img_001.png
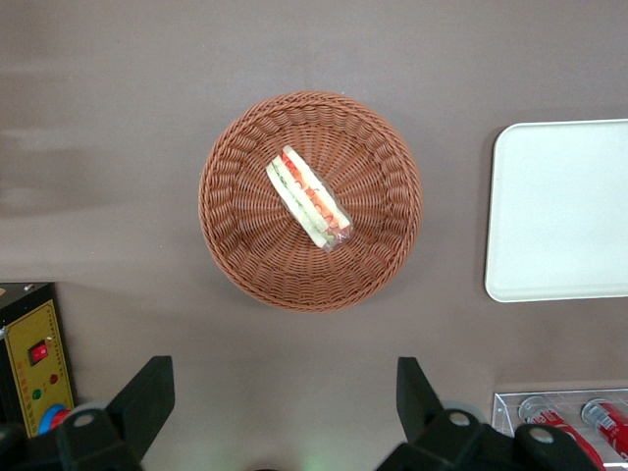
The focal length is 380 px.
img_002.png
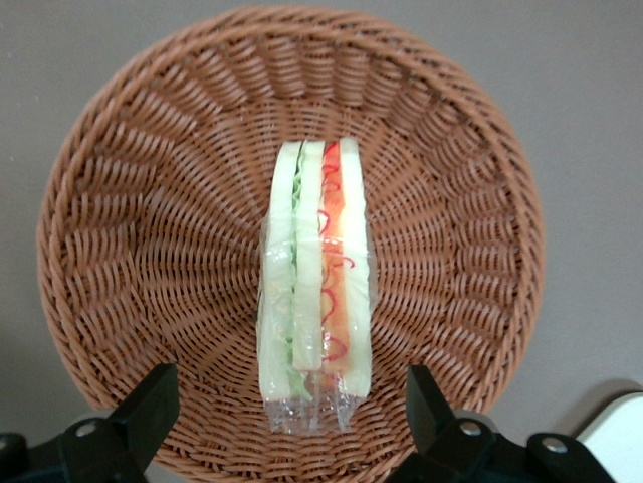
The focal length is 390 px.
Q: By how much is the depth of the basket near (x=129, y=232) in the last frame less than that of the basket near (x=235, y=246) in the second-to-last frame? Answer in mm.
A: 282mm
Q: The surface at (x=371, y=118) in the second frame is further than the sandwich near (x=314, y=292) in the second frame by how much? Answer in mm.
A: 78mm
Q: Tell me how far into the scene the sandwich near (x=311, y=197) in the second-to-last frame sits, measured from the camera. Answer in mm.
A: 454mm
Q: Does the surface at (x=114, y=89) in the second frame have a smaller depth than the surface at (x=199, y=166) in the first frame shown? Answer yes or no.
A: yes
